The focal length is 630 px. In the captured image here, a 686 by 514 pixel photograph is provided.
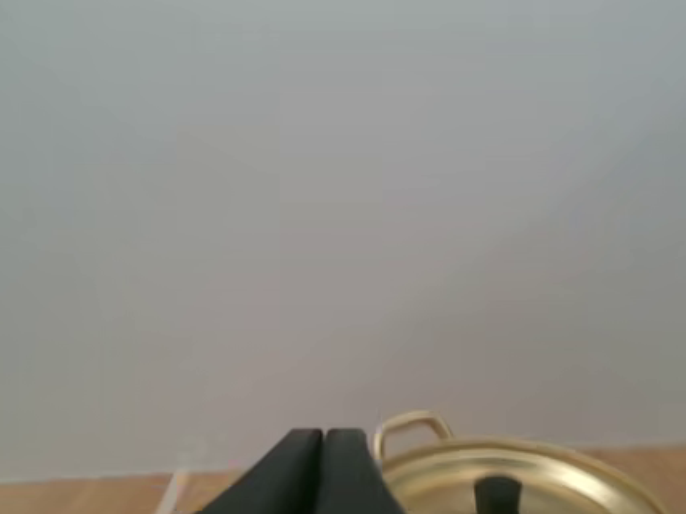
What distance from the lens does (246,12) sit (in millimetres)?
427

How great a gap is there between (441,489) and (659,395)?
0.25 meters

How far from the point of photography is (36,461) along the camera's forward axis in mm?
512

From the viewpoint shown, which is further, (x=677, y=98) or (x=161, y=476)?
(x=161, y=476)

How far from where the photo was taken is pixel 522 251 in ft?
1.51

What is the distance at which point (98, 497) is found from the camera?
1.573 feet

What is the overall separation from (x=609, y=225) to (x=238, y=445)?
1.105 feet

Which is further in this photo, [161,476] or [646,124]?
[161,476]

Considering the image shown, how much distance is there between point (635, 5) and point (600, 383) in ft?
0.91

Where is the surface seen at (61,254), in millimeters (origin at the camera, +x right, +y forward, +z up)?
(-203, 471, 1)

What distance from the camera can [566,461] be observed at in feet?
1.11

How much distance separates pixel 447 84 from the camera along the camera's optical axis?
17.07 inches

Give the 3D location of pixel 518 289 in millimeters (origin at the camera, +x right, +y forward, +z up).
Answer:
(133, 466, -25)

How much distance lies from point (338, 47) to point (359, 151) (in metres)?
0.07

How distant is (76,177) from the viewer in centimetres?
45.7

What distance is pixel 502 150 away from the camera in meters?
0.44

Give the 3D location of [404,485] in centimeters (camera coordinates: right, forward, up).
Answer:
(3.4, 33.4, -12.6)

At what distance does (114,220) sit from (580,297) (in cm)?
35.0

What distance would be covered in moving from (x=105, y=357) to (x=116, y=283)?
61 mm

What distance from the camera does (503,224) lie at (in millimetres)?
456
